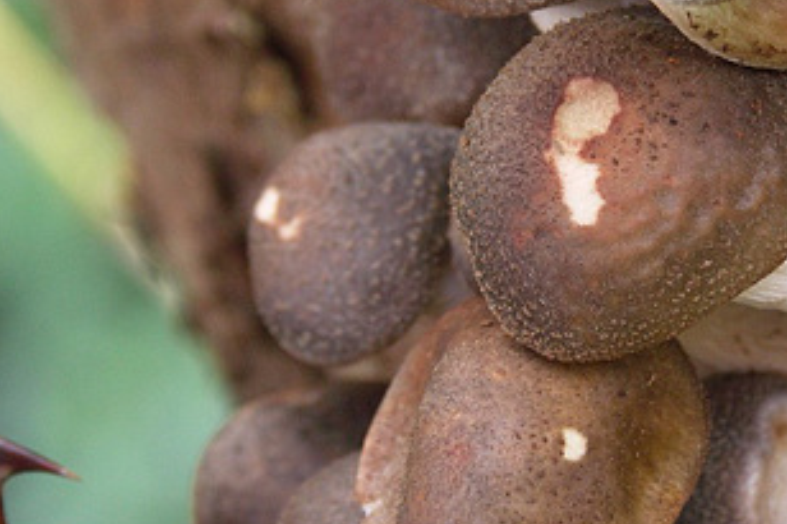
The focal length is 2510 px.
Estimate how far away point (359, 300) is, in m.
0.276
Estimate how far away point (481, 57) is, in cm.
28.3
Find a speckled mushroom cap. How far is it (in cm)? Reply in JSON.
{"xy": [632, 185], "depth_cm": 23.5}
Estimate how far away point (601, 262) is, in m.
0.235
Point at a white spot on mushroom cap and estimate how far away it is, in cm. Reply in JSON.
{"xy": [573, 139], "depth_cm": 23.7}
